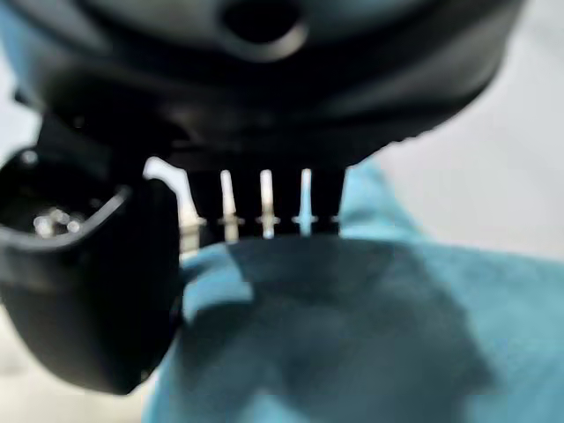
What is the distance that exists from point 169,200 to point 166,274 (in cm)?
1.9

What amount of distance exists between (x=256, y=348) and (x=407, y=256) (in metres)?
0.064

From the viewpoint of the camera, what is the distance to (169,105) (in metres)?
0.053

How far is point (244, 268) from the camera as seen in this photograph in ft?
0.303

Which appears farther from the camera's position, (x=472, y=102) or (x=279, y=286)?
(x=279, y=286)

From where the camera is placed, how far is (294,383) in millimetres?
76

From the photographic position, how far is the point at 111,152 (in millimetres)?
54

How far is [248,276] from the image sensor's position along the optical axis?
0.091m

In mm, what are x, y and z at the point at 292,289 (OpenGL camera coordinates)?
(4, -23, -90)

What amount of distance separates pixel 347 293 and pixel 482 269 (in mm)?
55

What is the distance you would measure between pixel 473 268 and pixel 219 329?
96 mm

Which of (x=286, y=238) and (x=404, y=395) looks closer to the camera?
(x=404, y=395)

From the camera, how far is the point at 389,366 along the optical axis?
7.9 centimetres

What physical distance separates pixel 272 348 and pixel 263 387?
1.0 centimetres

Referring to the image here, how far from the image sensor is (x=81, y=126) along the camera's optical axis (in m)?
0.053

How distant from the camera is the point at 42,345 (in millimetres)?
62

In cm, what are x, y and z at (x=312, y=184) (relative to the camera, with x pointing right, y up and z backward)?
(1.2, 1.4, -10.2)

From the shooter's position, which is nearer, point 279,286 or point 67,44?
point 67,44

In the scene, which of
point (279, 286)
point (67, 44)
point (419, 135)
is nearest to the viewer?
point (67, 44)

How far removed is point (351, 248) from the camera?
0.101 metres

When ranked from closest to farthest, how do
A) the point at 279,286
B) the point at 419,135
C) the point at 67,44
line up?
the point at 67,44
the point at 419,135
the point at 279,286

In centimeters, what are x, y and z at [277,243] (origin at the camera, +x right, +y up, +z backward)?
(-0.2, -0.9, -10.0)

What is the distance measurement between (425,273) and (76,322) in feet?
0.346
